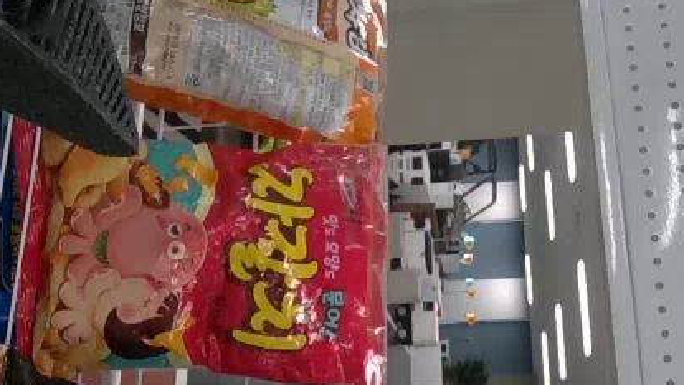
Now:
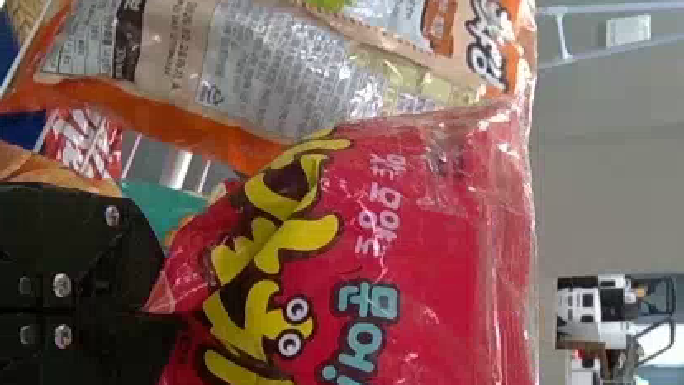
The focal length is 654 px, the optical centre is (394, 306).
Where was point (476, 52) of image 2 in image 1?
[351, 34]
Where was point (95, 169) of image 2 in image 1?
hidden
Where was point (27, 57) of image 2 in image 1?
hidden
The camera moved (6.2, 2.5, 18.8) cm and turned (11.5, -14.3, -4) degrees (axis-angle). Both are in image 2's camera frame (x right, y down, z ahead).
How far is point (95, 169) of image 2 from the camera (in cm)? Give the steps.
Same point in image 1: hidden, so can't triangulate
Estimated depth ≈ 32.4 cm
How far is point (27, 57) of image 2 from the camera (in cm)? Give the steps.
Same point in image 1: hidden, so can't triangulate
Estimated depth ≈ 26.8 cm
